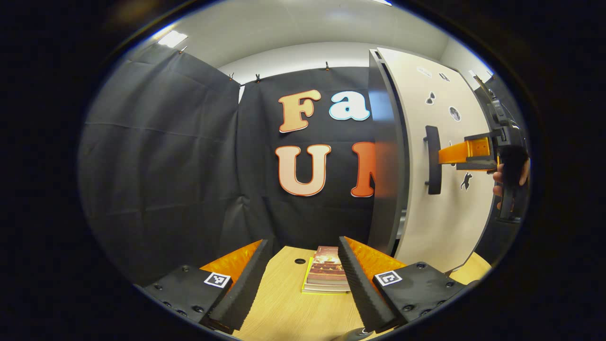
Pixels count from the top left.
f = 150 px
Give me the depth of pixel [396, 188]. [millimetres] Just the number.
306

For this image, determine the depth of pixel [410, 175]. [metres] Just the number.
0.271

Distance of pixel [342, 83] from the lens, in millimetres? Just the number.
798

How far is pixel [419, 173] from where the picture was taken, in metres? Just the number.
0.260

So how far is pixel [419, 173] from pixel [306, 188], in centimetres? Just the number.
58.8

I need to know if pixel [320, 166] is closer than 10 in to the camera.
no

